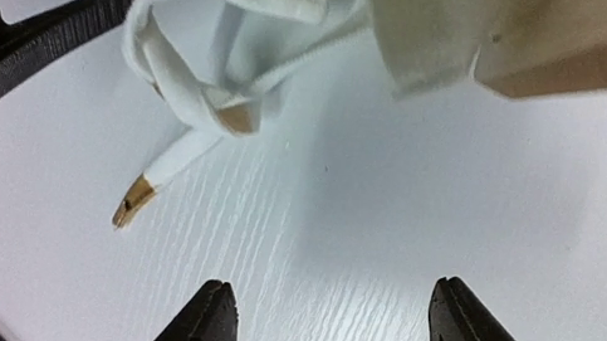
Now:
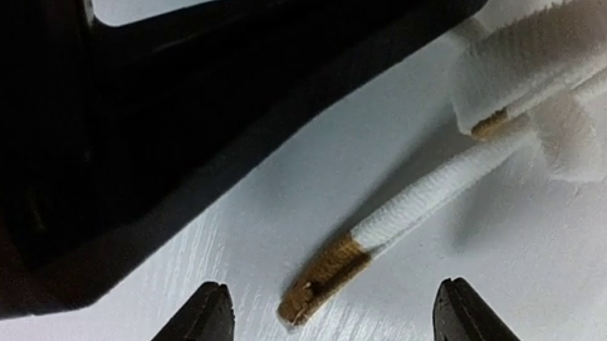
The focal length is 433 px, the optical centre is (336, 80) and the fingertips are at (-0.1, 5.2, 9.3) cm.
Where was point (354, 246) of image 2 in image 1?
[146, 183]
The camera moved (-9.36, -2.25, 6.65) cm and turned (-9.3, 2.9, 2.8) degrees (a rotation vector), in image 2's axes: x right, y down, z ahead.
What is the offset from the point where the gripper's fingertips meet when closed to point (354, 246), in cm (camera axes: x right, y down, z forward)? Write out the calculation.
In image 1: (146, 183)
Lens distortion: too large to triangulate
Estimated depth ≈ 10.6 cm
Right of the camera ≈ 0.5 cm
Down from the camera ≈ 4.3 cm
Offset = (right, down, depth) - fingertips = (0.5, 4.3, 10.6) - (-0.1, 5.2, 9.3) = (0.6, -0.9, 1.3) cm
Between the fingers? no
